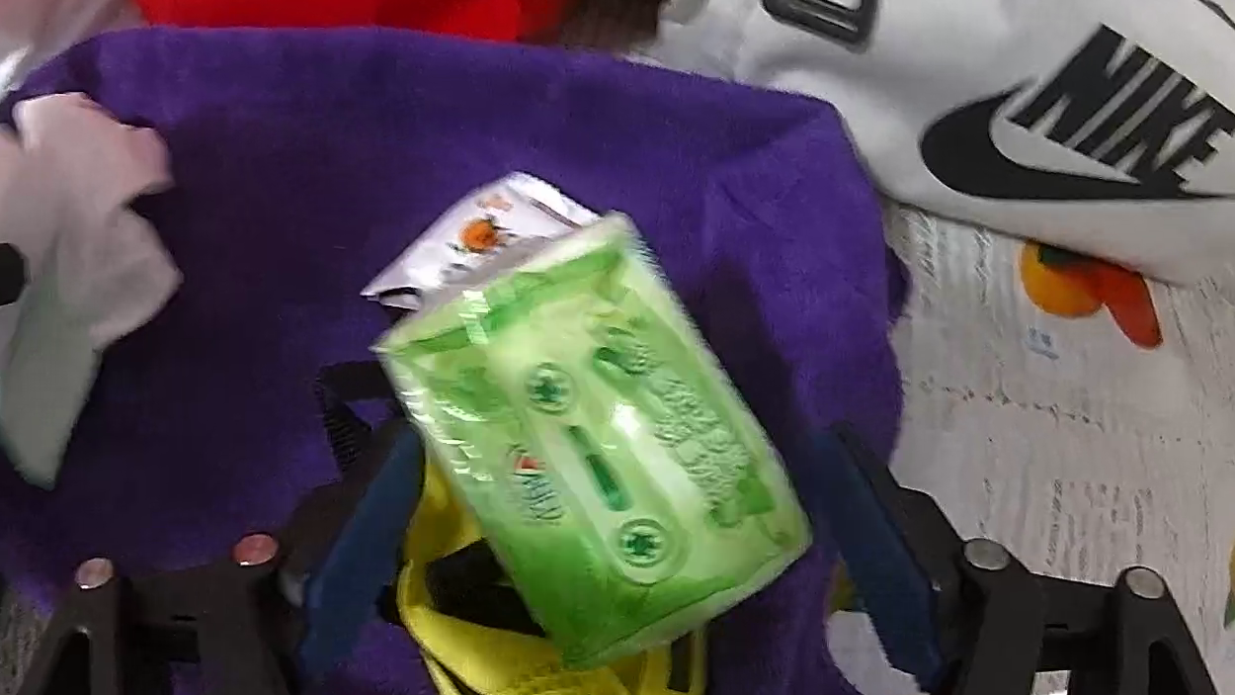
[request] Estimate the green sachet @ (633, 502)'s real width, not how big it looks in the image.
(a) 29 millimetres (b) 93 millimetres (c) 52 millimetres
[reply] c
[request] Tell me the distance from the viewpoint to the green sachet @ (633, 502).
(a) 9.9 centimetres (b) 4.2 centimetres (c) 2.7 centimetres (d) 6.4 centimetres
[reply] a
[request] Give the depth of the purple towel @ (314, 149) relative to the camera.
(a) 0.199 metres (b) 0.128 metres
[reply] a
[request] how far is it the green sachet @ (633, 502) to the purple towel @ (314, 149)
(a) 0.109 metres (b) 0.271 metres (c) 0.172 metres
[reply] c
